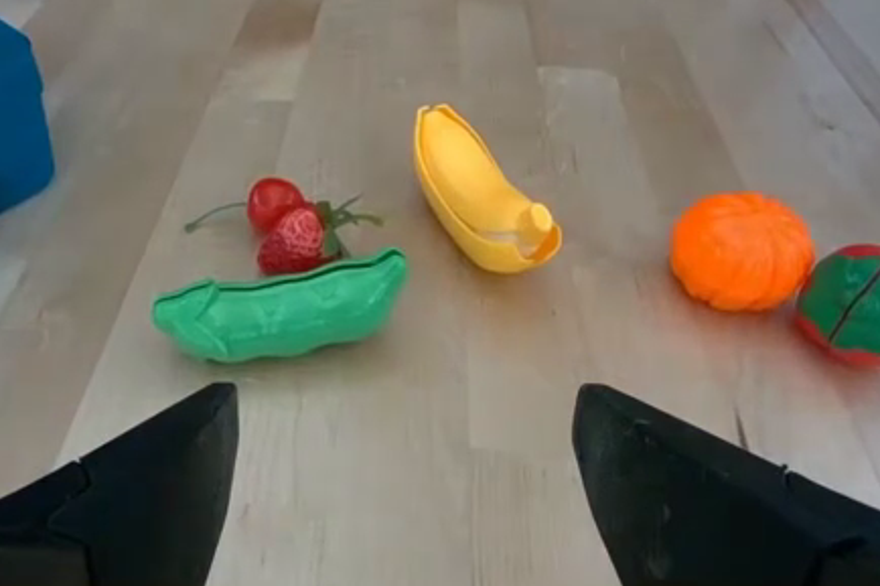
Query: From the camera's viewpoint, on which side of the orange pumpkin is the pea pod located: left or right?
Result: left
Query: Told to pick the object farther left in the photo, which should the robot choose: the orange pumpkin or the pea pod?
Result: the pea pod
